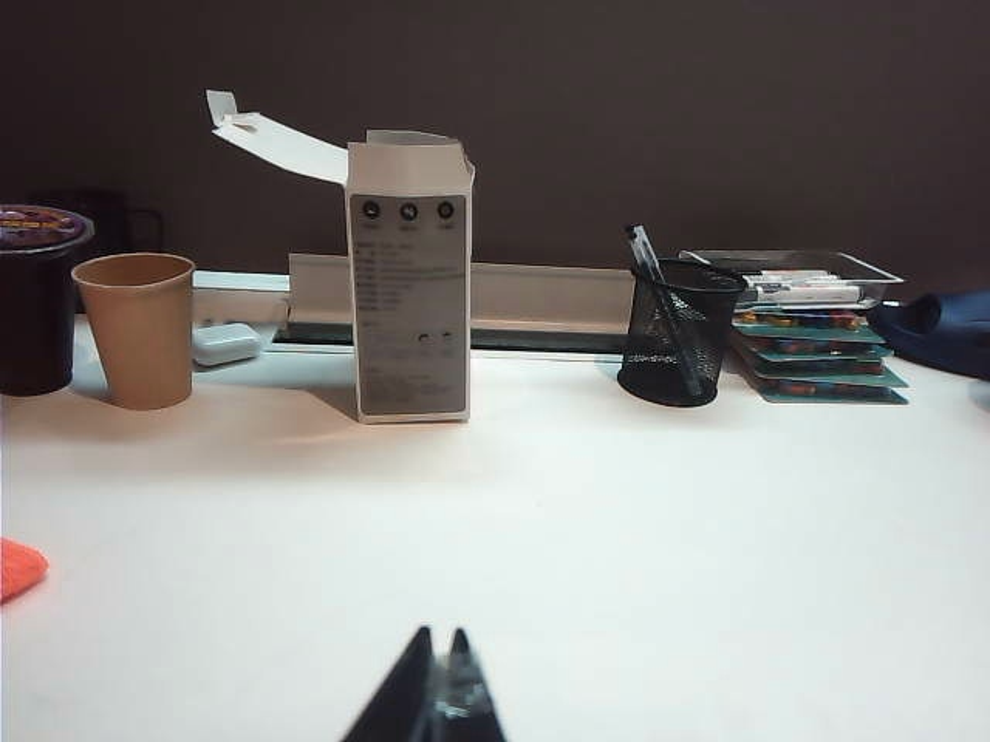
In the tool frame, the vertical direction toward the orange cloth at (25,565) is down.
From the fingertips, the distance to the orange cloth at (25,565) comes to 0.326m.
